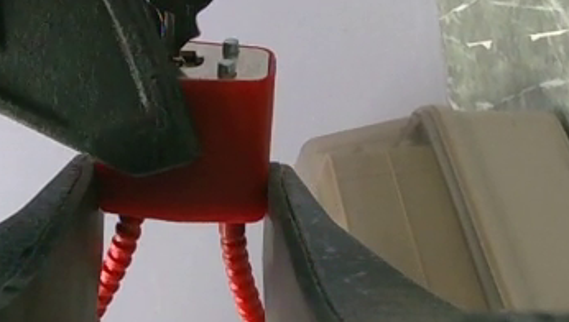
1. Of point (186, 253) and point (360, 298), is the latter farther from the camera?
No
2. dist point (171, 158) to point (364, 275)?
I'd say 4.8 centimetres.
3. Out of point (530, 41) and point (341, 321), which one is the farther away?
Farther: point (530, 41)
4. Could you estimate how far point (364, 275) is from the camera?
Approximately 8.8 centimetres.
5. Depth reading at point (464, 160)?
I'd estimate 52.7 centimetres.
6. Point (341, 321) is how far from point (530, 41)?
I'd say 58.3 centimetres.
